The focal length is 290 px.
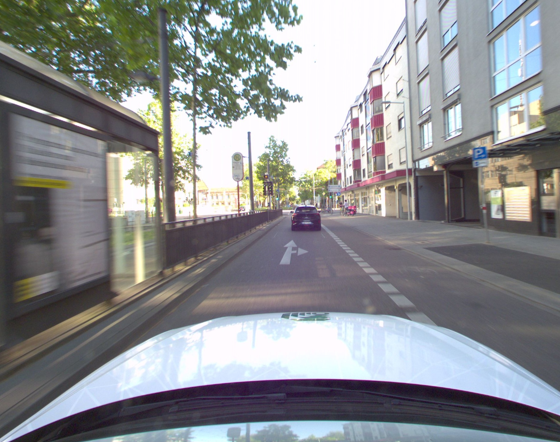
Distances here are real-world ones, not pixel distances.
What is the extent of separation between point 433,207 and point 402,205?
25.3 ft

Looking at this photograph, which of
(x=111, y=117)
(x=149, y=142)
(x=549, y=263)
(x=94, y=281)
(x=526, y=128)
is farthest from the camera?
(x=526, y=128)

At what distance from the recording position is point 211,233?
828cm

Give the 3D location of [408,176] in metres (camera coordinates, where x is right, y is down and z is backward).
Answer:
(9.77, -3.33, -21.30)

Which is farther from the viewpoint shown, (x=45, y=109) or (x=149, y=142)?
(x=149, y=142)

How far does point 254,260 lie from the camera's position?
796 cm

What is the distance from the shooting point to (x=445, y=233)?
12.1m

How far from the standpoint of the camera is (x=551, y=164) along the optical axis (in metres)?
9.09

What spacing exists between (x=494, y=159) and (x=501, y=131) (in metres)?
1.49

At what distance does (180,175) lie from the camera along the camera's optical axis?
36.8 m

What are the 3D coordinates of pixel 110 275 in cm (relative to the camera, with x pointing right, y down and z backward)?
(-214, 68, -398)

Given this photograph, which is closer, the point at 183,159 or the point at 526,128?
the point at 526,128

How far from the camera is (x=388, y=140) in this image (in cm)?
2576

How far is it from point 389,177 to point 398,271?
1855cm

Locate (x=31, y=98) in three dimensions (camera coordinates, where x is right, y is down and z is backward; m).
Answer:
(-2.38, -1.17, -2.94)

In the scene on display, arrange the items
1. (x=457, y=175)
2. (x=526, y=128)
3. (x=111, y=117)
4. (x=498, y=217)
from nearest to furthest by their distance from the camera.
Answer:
(x=111, y=117)
(x=526, y=128)
(x=498, y=217)
(x=457, y=175)

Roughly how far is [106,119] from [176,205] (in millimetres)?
3775

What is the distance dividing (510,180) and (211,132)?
1158cm

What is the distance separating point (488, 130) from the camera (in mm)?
12025

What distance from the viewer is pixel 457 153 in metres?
14.7

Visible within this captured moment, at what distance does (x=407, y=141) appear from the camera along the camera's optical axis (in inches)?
839

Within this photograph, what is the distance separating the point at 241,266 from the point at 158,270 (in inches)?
85.6

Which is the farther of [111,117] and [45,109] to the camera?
[111,117]
